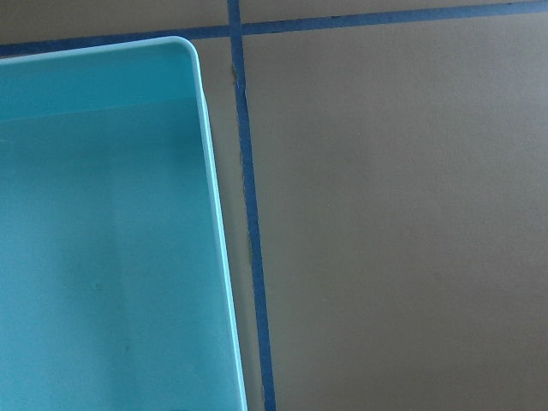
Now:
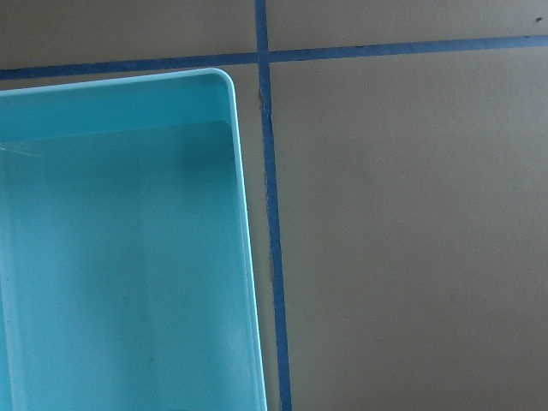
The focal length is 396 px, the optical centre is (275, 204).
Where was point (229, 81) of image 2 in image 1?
[193, 51]
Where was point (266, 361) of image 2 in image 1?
[247, 346]
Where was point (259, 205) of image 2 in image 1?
[234, 186]
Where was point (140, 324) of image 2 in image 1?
[115, 312]
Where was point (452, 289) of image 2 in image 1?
[436, 267]
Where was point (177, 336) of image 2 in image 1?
[154, 323]
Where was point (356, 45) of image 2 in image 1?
[332, 16]
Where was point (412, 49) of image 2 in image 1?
[390, 18]
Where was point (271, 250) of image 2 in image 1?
[248, 232]
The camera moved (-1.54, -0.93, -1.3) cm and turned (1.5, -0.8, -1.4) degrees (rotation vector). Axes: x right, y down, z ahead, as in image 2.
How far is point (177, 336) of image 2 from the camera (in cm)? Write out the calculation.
Match in image 1: (154, 323)
Lens distortion: small
Without the rotation = (154, 323) rotated by (-1.5, 0.8, 1.4) degrees = (156, 331)
Disparity in x = 156 - 177 = -21 px
Pixels from centre = 156 - 275 = -119 px
Depth = (focal length * move right - pixels from centre * move ahead) / disparity = (396 * (-1.54) - (-119) * (-1.3)) / (-21) = (-609.84 - 154.7) / (-21) = -764.54 / (-21) = 36.4 cm
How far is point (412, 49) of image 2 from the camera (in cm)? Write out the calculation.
Match in image 1: (390, 18)
Lens distortion: small
Without the rotation = (390, 18) rotated by (-1.5, 0.8, 1.4) degrees = (399, 33)
Disparity in y = 33 - 49 = -16 px
Pixels from centre = 33 - 204 = -171 px
Depth = (focal length * move down - pixels from centre * move ahead) / disparity = (396 * (-0.93) - (-171) * (-1.3)) / (-16) = (-368.28 - 222.3) / (-16) = -590.58 / (-16) = 36.9 cm
